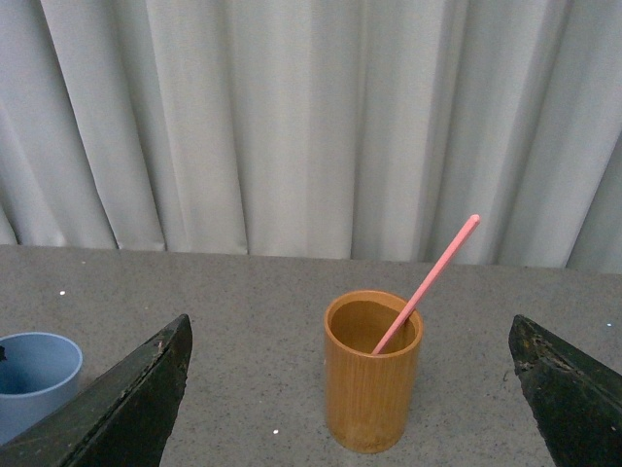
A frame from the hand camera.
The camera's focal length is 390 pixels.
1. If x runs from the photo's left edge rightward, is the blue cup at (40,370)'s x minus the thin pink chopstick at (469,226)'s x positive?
no
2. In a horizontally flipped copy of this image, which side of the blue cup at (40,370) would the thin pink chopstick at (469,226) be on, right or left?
left
